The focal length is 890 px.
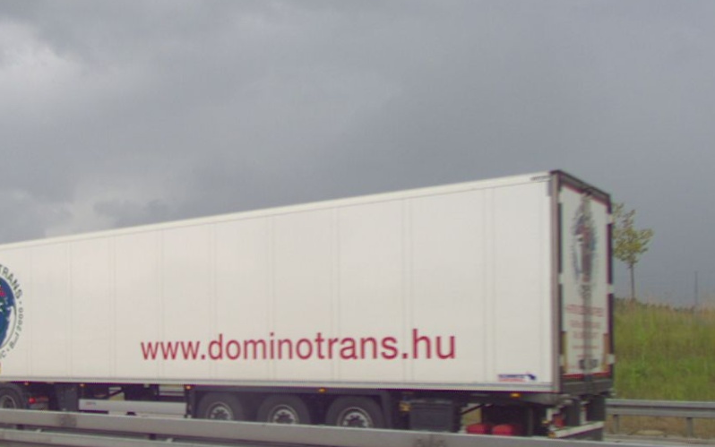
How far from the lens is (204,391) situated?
17596 mm

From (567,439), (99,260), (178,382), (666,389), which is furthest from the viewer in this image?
(99,260)

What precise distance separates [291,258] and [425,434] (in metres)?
7.90

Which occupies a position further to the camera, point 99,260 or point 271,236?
point 99,260

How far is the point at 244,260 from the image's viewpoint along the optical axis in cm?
1505

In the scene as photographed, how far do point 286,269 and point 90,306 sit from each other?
4.50 meters

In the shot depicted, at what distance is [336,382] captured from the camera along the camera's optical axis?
14.1m

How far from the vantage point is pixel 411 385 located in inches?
529

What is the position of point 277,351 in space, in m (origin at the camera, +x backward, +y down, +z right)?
(-14.57, 1.99, -1.28)

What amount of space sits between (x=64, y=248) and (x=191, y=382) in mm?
4066

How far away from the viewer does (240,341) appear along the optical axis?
49.0ft

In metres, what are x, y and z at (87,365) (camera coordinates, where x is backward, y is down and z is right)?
(-16.69, 2.62, -5.18)

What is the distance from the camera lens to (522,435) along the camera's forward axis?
674cm

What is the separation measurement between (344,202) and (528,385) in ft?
12.5

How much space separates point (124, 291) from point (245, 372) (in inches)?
121

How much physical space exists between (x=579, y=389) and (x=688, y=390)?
4.05 feet

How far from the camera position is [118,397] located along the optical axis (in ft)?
53.7

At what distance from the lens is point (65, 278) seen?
17.2 meters

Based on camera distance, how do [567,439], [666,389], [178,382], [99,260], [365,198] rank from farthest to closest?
[99,260] → [178,382] → [365,198] → [666,389] → [567,439]

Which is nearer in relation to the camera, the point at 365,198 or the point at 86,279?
the point at 365,198

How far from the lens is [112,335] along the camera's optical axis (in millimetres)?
16409

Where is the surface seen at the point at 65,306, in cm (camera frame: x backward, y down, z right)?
(-1707, 154, -573)

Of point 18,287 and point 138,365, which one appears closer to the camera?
point 138,365
